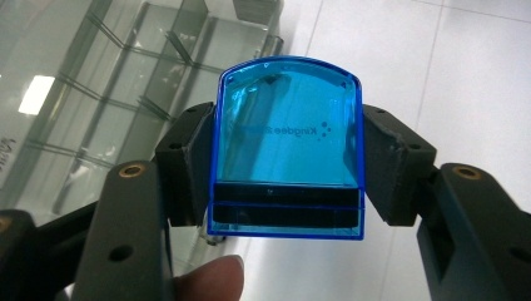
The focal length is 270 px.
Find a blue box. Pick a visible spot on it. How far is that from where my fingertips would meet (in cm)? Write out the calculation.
Where the fingertips would meet: at (277, 138), depth ≈ 10.8 cm
Blue box: at (288, 176), depth ≈ 8.9 cm
Forward = object depth - fingertip depth = 8.9 - 10.8 = -1.9 cm
Right of the fingertips ≈ 0.3 cm
Down from the fingertips ≈ 1.3 cm
Total distance = √(forward² + right² + down²) = √((-1.9)² + 0.3² + 1.3²) = 2.3 cm
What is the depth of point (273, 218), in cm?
8.7
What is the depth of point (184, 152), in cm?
7.4
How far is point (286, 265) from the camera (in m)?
0.184
